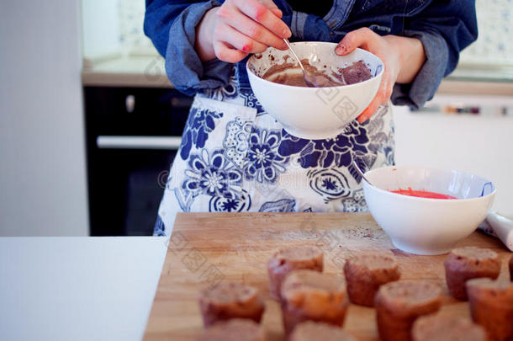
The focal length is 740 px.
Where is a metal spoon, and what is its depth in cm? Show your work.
Pixel: (305, 73)
Endpoints: (284, 38), (314, 87)
Apparent size = √((314 − 284)² + (87 − 38)²) = 57 px
Actual size ≈ 6.8 cm
Distance from the camera = focal length × actual size ÷ apparent size = 740 × 6.8 ÷ 57 = 88.3 cm
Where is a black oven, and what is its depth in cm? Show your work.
Pixel: (129, 154)
Endpoints: (114, 235), (141, 88)
Apparent size = √((141 − 114)² + (235 − 88)²) = 149 px
Actual size ≈ 32.5 cm
Distance from the camera = focal length × actual size ÷ apparent size = 740 × 32.5 ÷ 149 = 161.4 cm
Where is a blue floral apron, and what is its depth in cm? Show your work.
Pixel: (267, 160)
Endpoints: (172, 163), (393, 157)
Apparent size = √((393 − 172)² + (163 − 157)²) = 221 px
Actual size ≈ 30.0 cm
Distance from the camera = focal length × actual size ÷ apparent size = 740 × 30.0 ÷ 221 = 100.5 cm
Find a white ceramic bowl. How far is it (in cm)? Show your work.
Pixel: (314, 100)
Endpoints: (251, 87), (376, 92)
Apparent size = √((376 − 251)² + (92 − 87)²) = 125 px
Actual size ≈ 13.6 cm
Distance from the camera = focal length × actual size ÷ apparent size = 740 × 13.6 ÷ 125 = 80.5 cm
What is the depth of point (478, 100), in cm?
163.9
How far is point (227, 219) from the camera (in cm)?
94.2
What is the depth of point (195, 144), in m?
1.023
